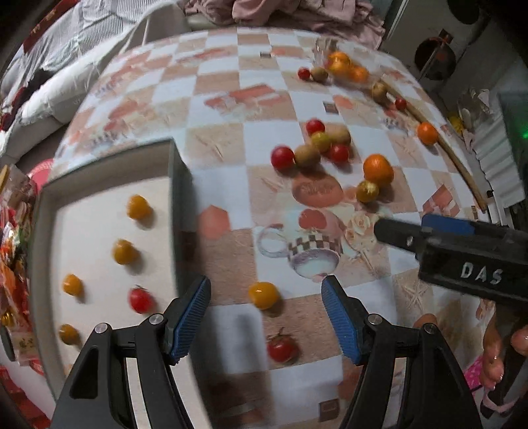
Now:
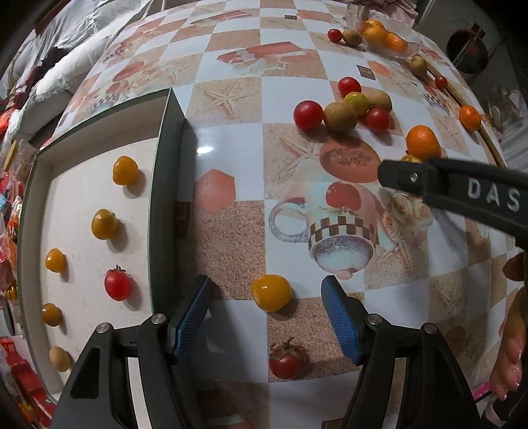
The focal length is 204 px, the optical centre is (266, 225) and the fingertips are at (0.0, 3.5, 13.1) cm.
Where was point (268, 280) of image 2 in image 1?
[260, 286]
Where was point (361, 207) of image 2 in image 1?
[327, 226]
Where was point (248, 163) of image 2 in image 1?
[238, 199]
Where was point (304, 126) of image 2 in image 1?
[279, 167]
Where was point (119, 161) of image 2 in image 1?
[133, 200]
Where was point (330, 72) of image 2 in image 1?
[300, 113]
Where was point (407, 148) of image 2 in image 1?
[364, 174]
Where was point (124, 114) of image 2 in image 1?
[131, 158]
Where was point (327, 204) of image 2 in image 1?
[300, 227]
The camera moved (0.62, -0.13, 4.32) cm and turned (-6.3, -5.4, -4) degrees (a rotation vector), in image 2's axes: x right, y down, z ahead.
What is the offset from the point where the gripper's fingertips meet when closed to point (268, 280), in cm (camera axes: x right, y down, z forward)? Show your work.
Same point in image 1: (260, 286)
Lens distortion: too large to triangulate
Depth ~ 10.9 cm
Right of the camera = (x - centre x) * depth / focal length = (268 - 266) * 10.9 / 204 = 0.1 cm
Down from the camera = (y - centre y) * depth / focal length = (280 - 225) * 10.9 / 204 = 2.9 cm
From the fingertips = (right, down, depth) - fingertips = (0.1, 2.9, 10.9) - (0.0, 3.5, 13.1) = (0.1, -0.6, -2.2) cm
Is that point where the fingertips would close? maybe
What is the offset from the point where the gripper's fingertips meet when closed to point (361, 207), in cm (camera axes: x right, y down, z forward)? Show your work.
Same point in image 1: (327, 226)
Lens distortion: too large to triangulate
Depth ~ 13.3 cm
Right of the camera ~ 6.8 cm
Down from the camera ~ -1.3 cm
From the fingertips = (right, down, depth) - fingertips = (6.8, -1.3, 13.3) - (0.0, 3.5, 13.1) = (6.8, -4.8, 0.2) cm
Is that point where the fingertips would close? no
